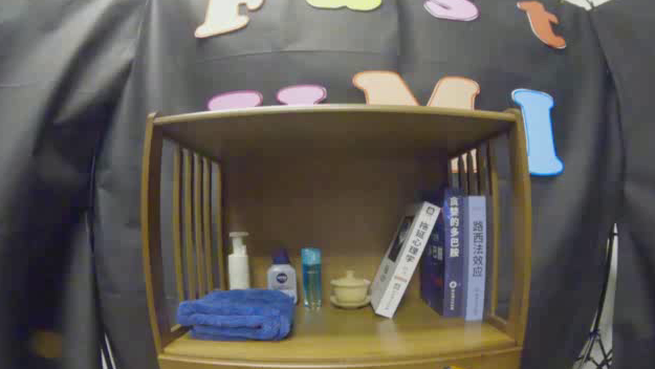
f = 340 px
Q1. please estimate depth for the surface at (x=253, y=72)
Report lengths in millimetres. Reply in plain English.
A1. Relative to the camera, the surface at (x=253, y=72) sits at a depth of 903 millimetres.

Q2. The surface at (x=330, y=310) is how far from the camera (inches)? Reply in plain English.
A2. The distance between the lens and the surface at (x=330, y=310) is 25.3 inches.

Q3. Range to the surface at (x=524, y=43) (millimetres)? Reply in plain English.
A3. The depth of the surface at (x=524, y=43) is 941 millimetres.

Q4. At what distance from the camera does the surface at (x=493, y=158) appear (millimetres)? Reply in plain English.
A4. The surface at (x=493, y=158) is at a depth of 551 millimetres.

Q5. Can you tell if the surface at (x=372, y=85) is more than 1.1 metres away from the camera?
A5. No

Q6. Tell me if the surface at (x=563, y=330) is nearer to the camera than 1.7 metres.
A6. Yes

